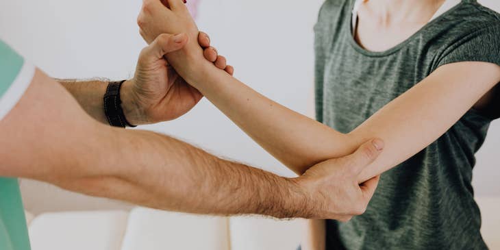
### Can you estimate how wide the black wristband @ (114, 105) actually is (inches)? Round it. Number only.
1

